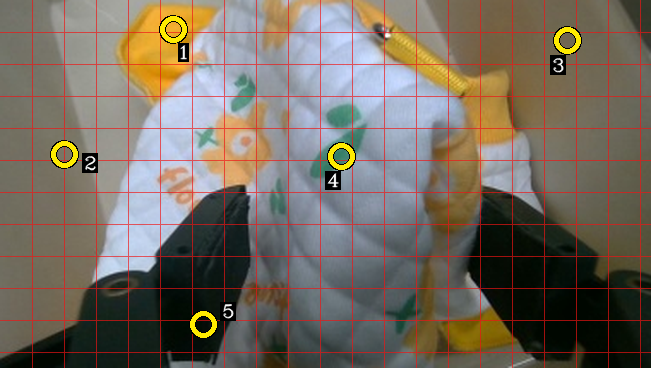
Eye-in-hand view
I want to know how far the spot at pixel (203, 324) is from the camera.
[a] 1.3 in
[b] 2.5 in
b

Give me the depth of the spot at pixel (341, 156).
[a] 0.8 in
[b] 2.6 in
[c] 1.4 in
b

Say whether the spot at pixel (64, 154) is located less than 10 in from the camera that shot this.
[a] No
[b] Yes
b

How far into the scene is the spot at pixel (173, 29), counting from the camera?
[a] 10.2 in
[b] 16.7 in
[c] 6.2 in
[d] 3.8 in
c

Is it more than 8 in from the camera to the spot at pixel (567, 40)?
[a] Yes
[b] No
b

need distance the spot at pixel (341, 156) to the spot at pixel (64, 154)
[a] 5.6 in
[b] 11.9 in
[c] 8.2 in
a

